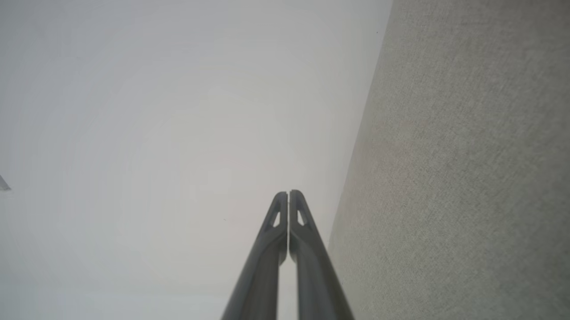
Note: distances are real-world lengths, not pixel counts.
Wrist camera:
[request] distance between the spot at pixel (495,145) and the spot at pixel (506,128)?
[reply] About 0.011 m.
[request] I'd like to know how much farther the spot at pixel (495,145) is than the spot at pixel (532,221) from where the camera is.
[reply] About 0.022 m.
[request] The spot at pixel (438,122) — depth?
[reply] About 0.184 m.
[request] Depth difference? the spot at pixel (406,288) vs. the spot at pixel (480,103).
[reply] About 0.073 m.
